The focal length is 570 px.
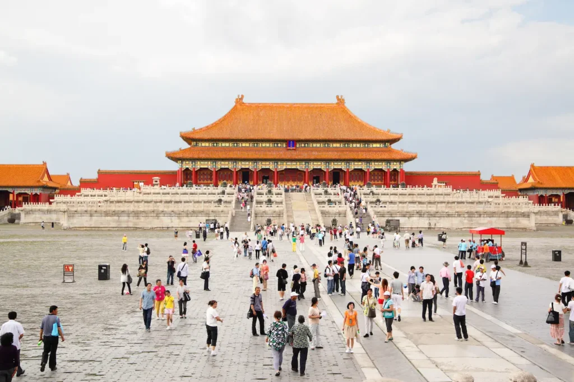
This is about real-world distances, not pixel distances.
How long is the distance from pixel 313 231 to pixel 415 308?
2523 centimetres

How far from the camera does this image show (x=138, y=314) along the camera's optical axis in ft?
51.2

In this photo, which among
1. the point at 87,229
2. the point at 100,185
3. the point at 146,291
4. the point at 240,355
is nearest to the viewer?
the point at 240,355

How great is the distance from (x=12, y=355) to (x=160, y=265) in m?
17.1

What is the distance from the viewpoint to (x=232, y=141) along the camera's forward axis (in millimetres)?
75438

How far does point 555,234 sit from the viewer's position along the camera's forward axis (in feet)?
149

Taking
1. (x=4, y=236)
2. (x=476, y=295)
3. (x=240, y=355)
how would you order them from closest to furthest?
1. (x=240, y=355)
2. (x=476, y=295)
3. (x=4, y=236)

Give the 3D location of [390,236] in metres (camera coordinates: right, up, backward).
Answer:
(8.12, -3.52, -44.62)

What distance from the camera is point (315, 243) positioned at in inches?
1492

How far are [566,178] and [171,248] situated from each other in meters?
59.8

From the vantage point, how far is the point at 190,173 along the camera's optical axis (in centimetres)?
7556

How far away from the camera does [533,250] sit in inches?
1286

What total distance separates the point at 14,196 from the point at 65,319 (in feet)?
212

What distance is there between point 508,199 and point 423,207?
10899mm

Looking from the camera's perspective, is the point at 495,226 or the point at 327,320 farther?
the point at 495,226

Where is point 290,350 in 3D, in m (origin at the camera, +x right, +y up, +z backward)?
(0.07, -3.46, -12.41)

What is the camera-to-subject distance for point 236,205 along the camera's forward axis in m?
53.5

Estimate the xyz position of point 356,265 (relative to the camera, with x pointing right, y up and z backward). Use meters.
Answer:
(3.03, -3.25, -25.03)

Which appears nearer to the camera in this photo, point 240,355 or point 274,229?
point 240,355

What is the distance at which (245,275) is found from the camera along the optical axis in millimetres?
23188

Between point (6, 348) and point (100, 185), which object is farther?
point (100, 185)

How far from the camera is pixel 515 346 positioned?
39.9ft

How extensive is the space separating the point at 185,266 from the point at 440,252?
1863 cm
